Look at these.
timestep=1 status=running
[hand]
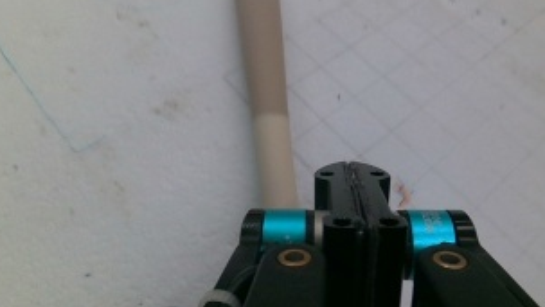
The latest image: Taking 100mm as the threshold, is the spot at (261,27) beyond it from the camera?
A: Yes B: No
A: Yes
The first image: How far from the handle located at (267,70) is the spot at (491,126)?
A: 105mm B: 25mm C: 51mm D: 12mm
A: 105mm
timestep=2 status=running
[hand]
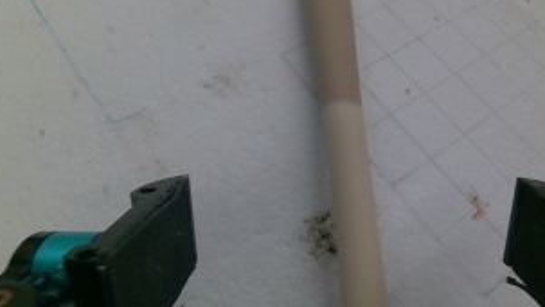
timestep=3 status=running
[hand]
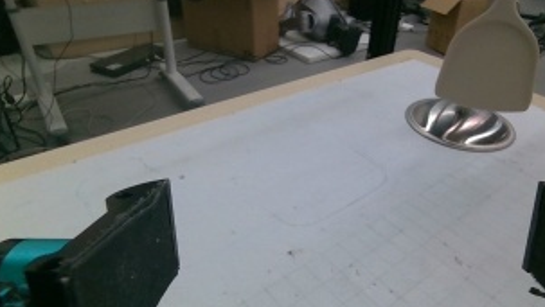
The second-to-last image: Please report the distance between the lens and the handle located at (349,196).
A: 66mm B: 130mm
B: 130mm
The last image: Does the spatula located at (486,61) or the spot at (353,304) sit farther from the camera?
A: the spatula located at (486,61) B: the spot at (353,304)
A: the spatula located at (486,61)
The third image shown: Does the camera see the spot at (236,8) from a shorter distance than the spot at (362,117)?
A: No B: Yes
A: No
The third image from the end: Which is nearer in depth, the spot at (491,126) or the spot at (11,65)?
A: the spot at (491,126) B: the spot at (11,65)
A: the spot at (491,126)
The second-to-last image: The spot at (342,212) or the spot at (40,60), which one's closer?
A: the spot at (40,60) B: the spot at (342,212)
B: the spot at (342,212)
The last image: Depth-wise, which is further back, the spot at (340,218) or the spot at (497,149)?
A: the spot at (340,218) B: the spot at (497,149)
B: the spot at (497,149)
